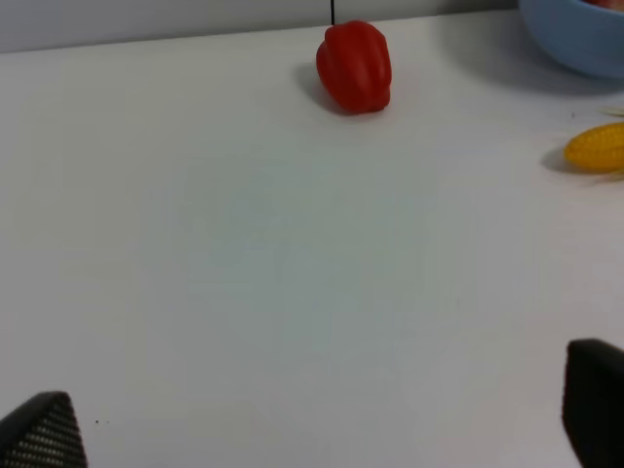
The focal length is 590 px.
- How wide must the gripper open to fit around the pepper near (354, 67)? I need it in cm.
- around 6.6 centimetres
